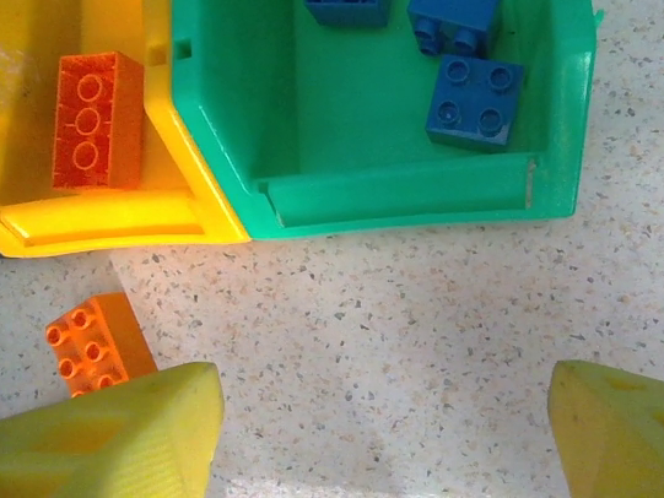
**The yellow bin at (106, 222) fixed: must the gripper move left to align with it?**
yes

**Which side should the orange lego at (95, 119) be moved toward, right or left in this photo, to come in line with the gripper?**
right

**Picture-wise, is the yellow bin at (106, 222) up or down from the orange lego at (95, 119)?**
down

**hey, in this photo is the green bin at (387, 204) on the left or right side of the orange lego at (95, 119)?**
right

